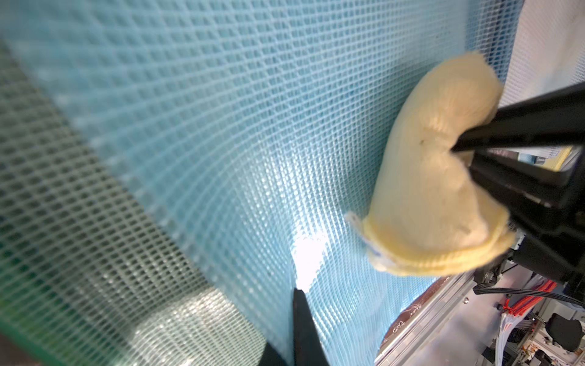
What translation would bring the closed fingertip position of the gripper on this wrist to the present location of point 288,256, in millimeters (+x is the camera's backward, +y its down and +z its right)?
(-9, -15, -1)

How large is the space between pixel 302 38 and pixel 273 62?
0.014m

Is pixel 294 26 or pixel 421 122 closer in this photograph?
pixel 294 26

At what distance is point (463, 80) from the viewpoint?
3.53 inches

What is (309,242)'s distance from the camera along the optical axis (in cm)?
11.0

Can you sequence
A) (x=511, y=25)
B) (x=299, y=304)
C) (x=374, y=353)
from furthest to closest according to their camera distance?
1. (x=374, y=353)
2. (x=511, y=25)
3. (x=299, y=304)

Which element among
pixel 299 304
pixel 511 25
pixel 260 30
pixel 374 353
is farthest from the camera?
pixel 374 353

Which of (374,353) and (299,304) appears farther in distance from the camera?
(374,353)

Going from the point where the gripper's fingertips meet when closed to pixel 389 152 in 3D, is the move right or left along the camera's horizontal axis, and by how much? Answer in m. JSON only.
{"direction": "right", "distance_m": 0.048}

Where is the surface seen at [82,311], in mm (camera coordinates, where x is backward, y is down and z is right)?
(-72, 43, -74)

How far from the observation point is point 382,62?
0.306 ft

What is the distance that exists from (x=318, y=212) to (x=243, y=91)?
0.214 ft

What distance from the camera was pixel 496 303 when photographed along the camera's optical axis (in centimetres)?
45.7

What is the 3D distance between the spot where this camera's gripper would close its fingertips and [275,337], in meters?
0.029

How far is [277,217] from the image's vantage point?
9.2cm

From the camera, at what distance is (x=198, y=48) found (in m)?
0.055

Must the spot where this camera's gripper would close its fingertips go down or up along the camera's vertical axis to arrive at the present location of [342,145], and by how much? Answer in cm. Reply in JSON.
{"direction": "up", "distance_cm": 6.7}

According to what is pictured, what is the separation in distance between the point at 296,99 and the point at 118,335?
110mm

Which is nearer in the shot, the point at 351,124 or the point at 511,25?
the point at 351,124

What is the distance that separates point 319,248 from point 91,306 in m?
0.098

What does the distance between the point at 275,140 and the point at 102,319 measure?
90 millimetres

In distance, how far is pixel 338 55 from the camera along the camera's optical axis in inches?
3.09

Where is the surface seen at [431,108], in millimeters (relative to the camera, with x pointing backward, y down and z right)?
(-90, -30, 61)

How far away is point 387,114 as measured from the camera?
0.347 feet

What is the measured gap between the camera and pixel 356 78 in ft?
0.287

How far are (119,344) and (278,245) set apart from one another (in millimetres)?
72

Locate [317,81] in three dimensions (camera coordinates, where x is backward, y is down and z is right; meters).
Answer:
(-0.077, -0.035, 0.010)
